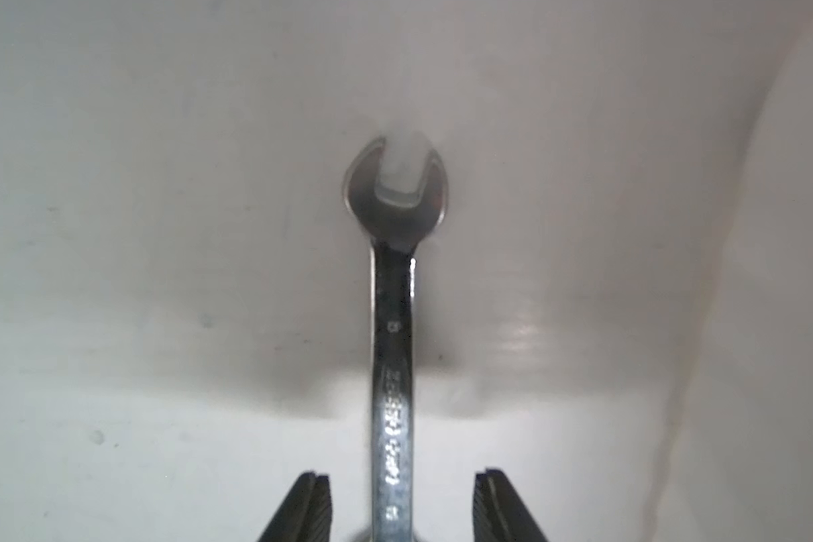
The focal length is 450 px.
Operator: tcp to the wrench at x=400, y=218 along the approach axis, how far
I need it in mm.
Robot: 18 mm
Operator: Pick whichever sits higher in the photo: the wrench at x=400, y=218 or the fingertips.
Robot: the wrench at x=400, y=218
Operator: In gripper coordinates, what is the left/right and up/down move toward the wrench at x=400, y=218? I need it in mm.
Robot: left: 1 mm / up: 51 mm
